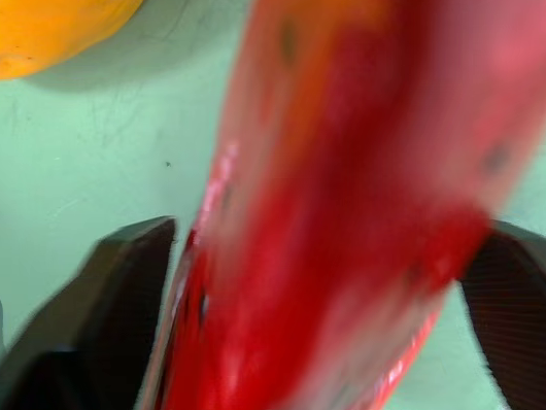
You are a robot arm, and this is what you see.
farther from camera: the spot at [5, 293] or the spot at [141, 380]?
Answer:
the spot at [5, 293]
How far does the spot at [96, 96] sit from the spot at [89, 281]?
Answer:
7.2 centimeters
The spot at [35, 131] is how far from the camera?
Answer:
12.3 centimeters
Can you measure the spot at [154, 116] to the spot at [35, 131]?
Answer:
3.9 centimeters
Can you tell how far the spot at [30, 50] is from the camera?
Answer:
8.7 centimeters
how far the spot at [5, 293] from the spot at [30, 50]
Answer:
8.0 centimeters
